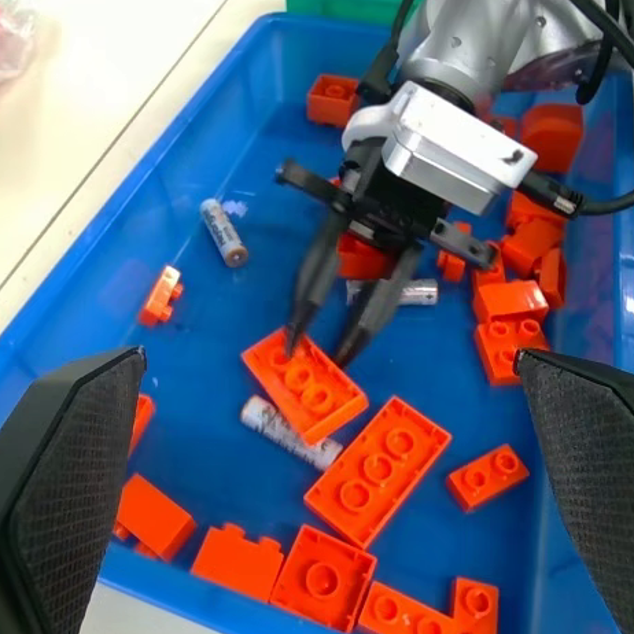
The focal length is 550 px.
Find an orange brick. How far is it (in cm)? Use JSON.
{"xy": [305, 382], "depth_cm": 24.3}
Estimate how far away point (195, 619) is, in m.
0.16
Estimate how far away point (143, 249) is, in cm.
27.5
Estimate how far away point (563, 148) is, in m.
0.32
